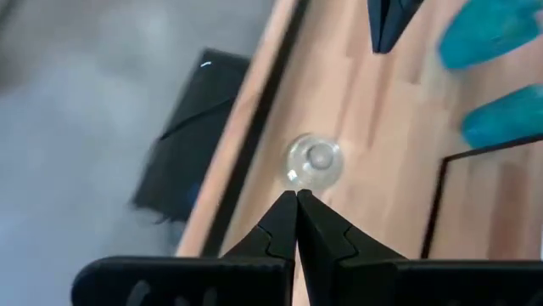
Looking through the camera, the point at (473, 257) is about 34 cm away.
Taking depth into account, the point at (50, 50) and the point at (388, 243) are 156 cm apart.
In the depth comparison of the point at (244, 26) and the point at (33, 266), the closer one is the point at (33, 266).
